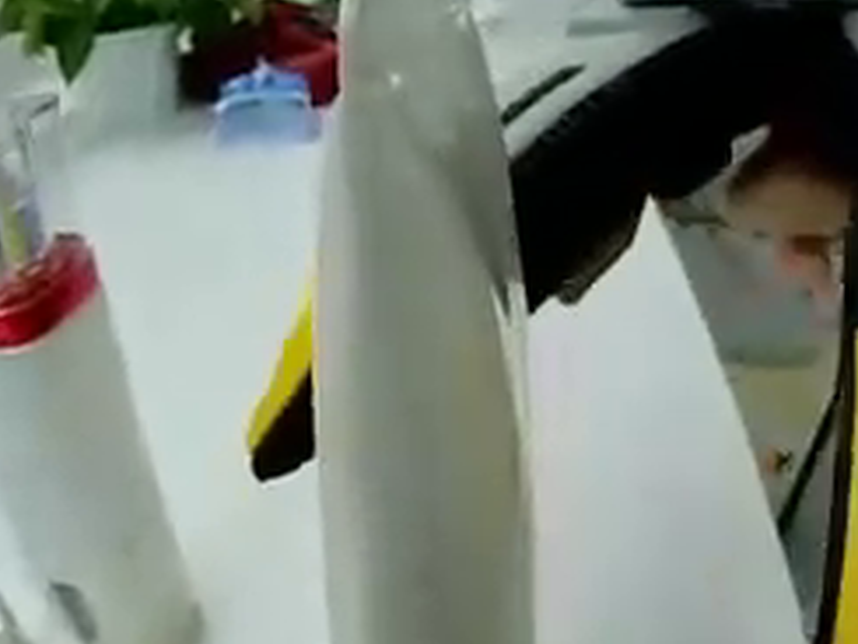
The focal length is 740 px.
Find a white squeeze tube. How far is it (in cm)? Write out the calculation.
Pixel: (421, 306)
Edge pixels: (322, 444), (525, 437)
Span in pixels = sqrt((525 - 322)^2 + (444 - 437)^2) = 203 px
True span ≈ 2.1 cm
Depth = focal length * true span / span in pixels = 740 * 2.1 / 203 = 7.7 cm
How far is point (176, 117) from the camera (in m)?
0.849
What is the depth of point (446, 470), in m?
0.076
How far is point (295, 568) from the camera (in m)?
0.252
